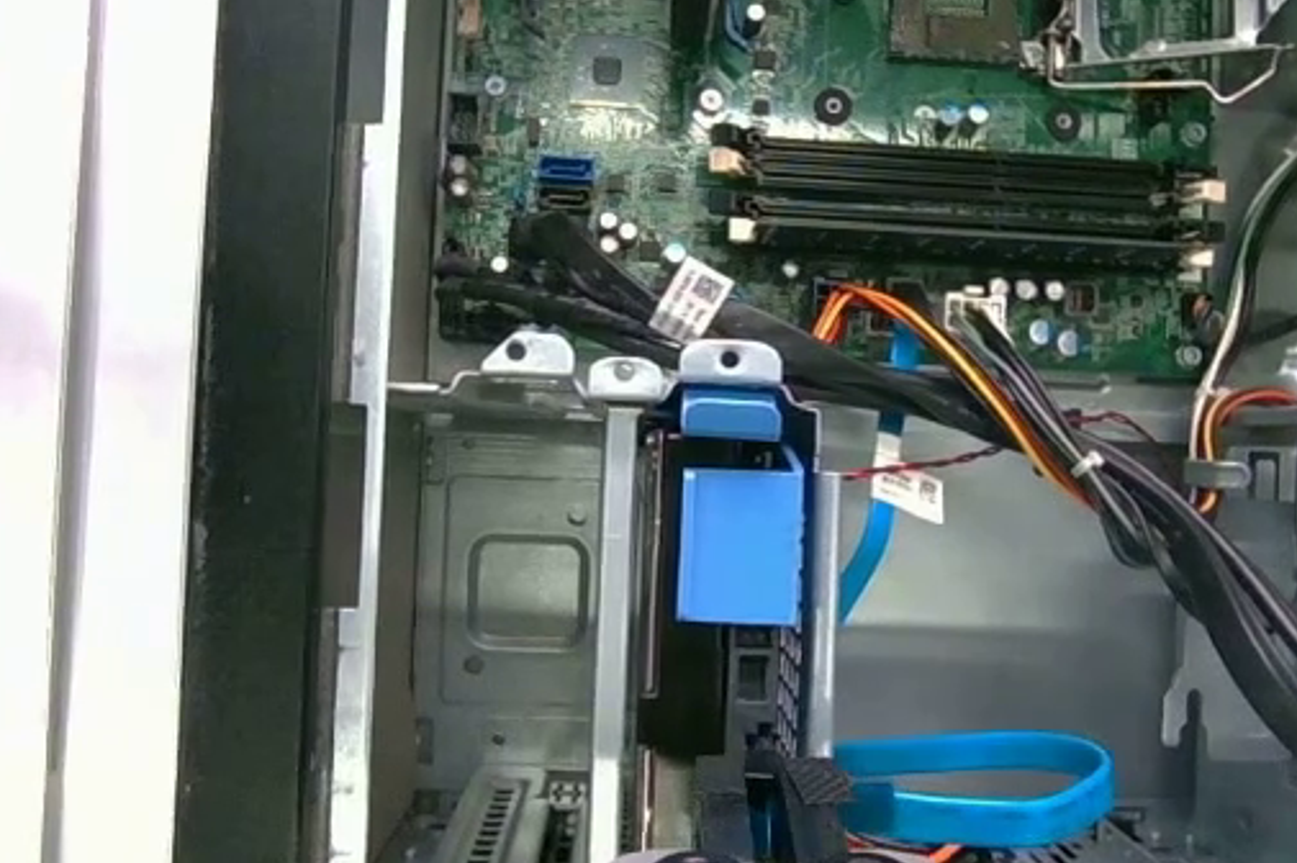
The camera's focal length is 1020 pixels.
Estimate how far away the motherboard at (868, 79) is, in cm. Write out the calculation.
Physical size: about 22.9 cm
Endpoints: (451, 77), (1183, 82)
Size in pixels = sqrt((1183 - 451)^2 + (82 - 77)^2) = 732 px
Depth = focal length * physical size / size in pixels = 1020 * 22.9 / 732 = 31.9 cm
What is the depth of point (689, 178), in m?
0.315
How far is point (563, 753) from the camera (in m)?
0.318
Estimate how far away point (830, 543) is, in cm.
18.5
